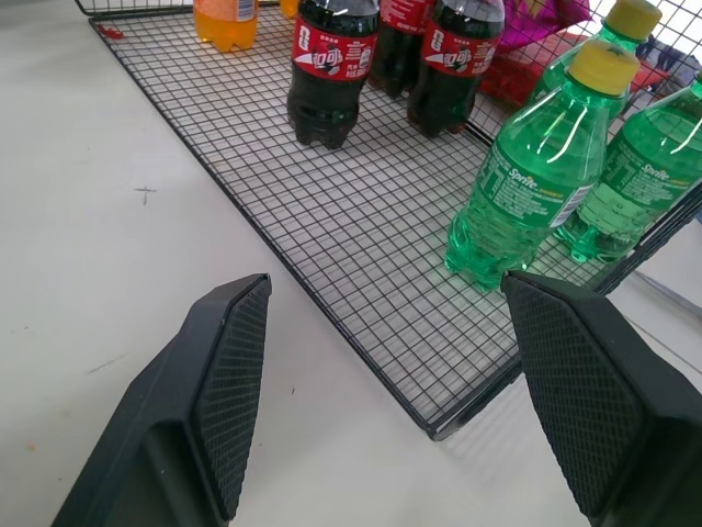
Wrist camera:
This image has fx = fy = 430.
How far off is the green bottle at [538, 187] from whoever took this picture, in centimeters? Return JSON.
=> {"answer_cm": 24.1}
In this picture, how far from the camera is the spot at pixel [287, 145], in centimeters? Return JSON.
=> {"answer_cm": 37.8}
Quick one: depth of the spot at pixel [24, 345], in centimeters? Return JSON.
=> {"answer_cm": 22.5}
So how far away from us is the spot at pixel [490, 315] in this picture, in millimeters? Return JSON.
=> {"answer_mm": 310}
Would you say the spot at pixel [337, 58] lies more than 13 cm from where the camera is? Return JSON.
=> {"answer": true}
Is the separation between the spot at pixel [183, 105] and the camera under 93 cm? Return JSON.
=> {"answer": true}
